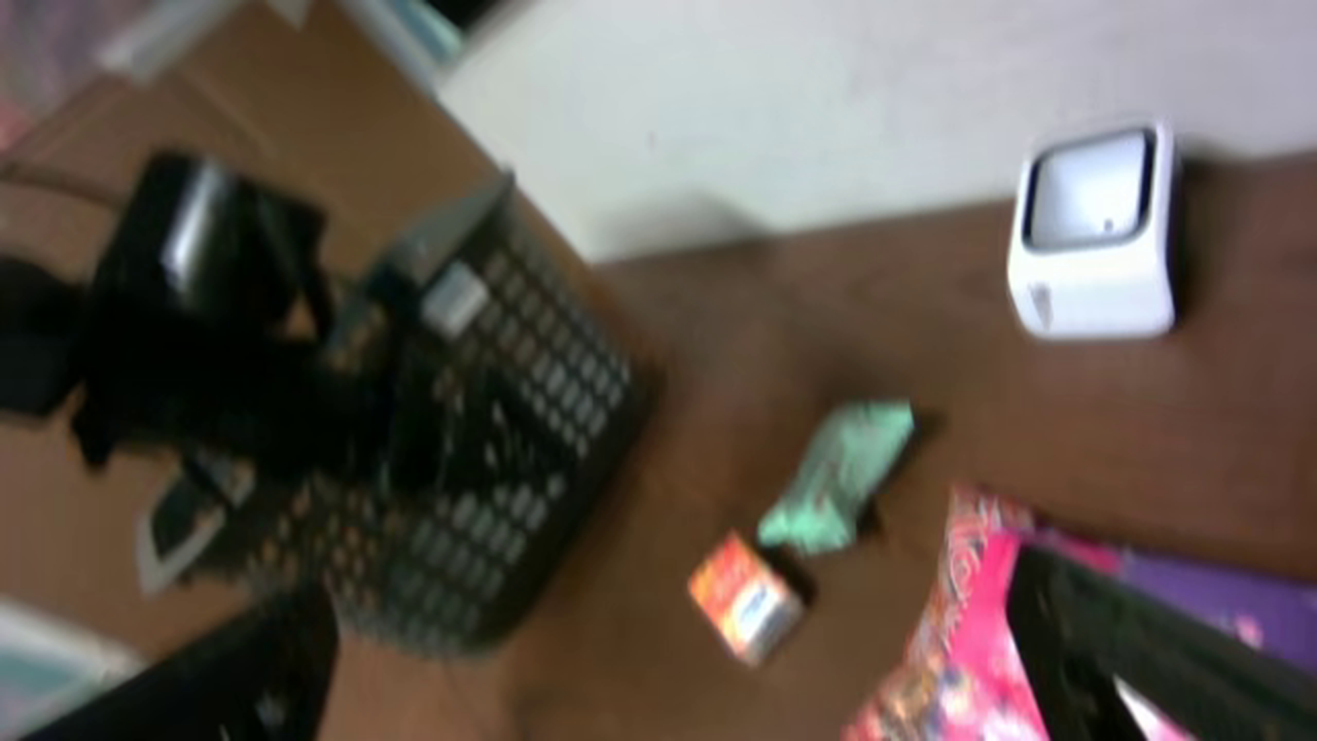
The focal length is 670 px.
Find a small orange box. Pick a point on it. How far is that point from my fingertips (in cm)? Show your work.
Where the fingertips would meet: at (651, 613), depth ≈ 9.5 cm
Small orange box: at (748, 600), depth ≈ 43.8 cm
Ahead = object depth − fingertip depth = 43.8 − 9.5 = 34.3 cm
Right of the fingertips ≈ 6.3 cm
Down from the fingertips ≈ 11.8 cm
Distance = √(ahead² + right² + down²) = √(34.3² + 6.3² + 11.8²) = 36.8 cm
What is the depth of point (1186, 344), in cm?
40.0
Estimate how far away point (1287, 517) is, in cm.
31.6
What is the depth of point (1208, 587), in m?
0.271
